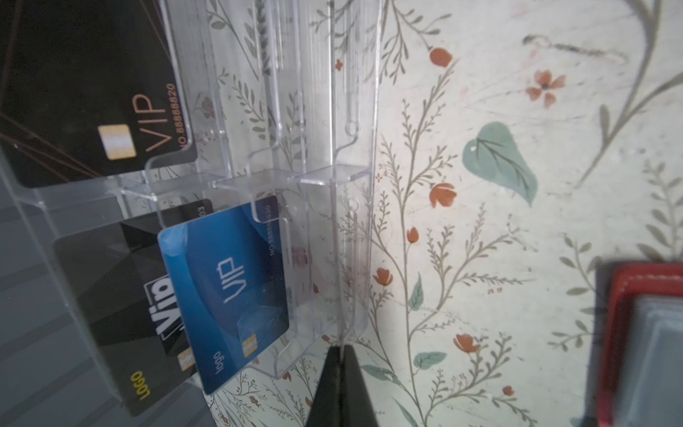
**Question:** Depth to the black card at 126,302, please.
Options: 4 centimeters | 16 centimeters | 6 centimeters | 10 centimeters
**Answer:** 10 centimeters

**Question:** In terms of distance to the camera, which is greater: point 314,159 or point 451,75?
Options: point 314,159 | point 451,75
**Answer:** point 314,159

**Question:** Nearer to camera: the blue card at 229,287, or point 170,77?
Options: point 170,77 | the blue card at 229,287
**Answer:** point 170,77

